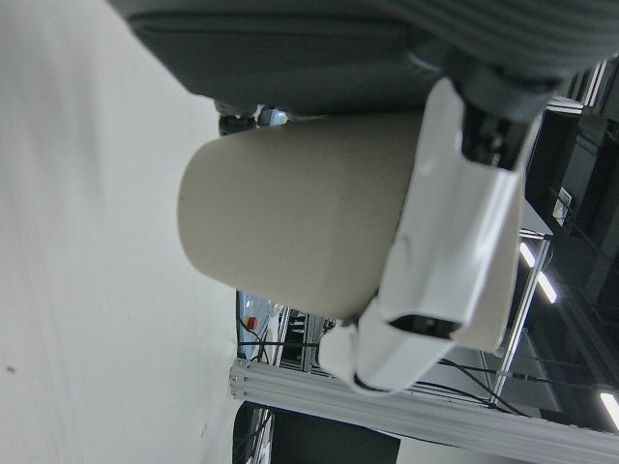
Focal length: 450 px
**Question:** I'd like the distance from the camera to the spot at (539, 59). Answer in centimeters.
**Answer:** That's 6.1 centimeters.

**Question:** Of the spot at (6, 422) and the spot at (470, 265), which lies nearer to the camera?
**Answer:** The spot at (470, 265), it seems.

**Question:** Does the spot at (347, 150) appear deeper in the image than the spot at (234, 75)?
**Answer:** yes

